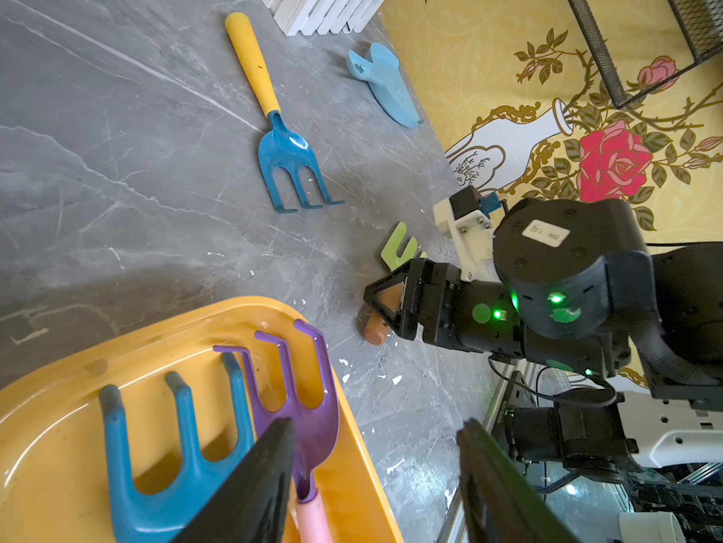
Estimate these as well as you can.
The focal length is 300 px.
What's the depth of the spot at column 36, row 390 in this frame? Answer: 12.2 centimetres
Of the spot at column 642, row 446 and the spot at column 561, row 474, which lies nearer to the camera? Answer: the spot at column 642, row 446
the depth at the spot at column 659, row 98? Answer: 45.8 centimetres
